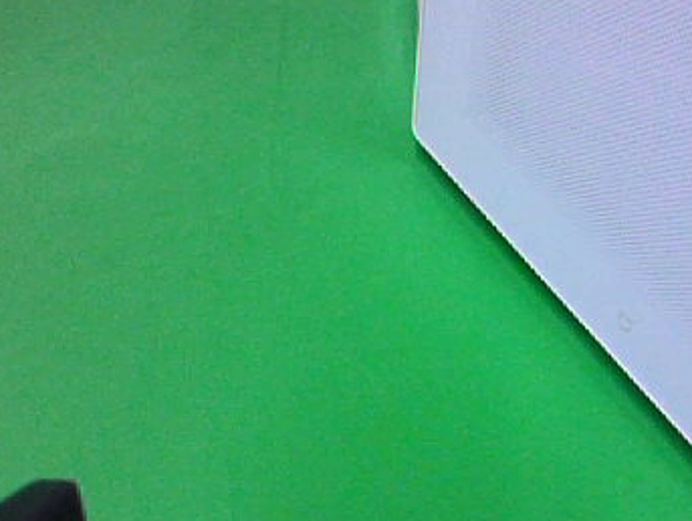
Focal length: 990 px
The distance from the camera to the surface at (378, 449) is 43 centimeters.
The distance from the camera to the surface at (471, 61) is 47 centimeters.
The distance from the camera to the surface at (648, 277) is 40 centimeters.
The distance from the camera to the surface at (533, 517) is 41 centimeters.
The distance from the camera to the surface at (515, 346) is 47 centimeters.
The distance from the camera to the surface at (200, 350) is 47 centimeters.
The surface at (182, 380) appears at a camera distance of 46 centimeters.
